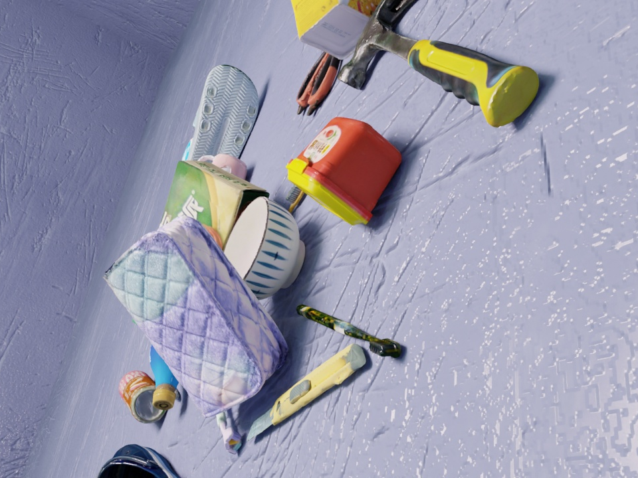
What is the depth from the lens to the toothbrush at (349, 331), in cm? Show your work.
Edges: (296, 312), (401, 354)
Real size across the view ≈ 9.7 cm
Size in pixels = sqrt((401 - 296)^2 + (354 - 312)^2) = 113 px
Focal length ≈ 610 px
Distance from the camera = focal length * real size / size in pixels = 610 * 9.7 / 113 = 52.4 cm
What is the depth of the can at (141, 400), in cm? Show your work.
Edges: (127, 372), (157, 421)
Real size across the view ≈ 9.2 cm
Size in pixels = sqrt((157 - 127)^2 + (421 - 372)^2) = 57 px
Distance from the camera = focal length * real size / size in pixels = 610 * 9.2 / 57 = 98.5 cm
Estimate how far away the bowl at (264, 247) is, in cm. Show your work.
Edges: (242, 211), (293, 282)
Real size across the view ≈ 9.7 cm
Size in pixels = sqrt((293 - 242)^2 + (282 - 211)^2) = 87 px
Distance from the camera = focal length * real size / size in pixels = 610 * 9.7 / 87 = 68.0 cm
